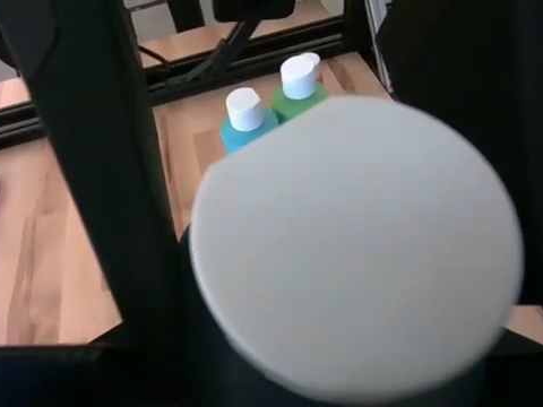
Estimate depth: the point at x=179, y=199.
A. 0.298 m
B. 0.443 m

B.

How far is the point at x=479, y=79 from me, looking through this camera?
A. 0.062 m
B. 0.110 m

A.

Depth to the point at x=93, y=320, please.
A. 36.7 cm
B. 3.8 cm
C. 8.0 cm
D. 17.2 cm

A.

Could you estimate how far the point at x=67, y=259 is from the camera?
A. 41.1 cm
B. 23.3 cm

A.

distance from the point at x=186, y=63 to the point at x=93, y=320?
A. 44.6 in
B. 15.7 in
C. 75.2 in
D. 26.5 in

B.

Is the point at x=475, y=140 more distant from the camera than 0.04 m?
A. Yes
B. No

A.

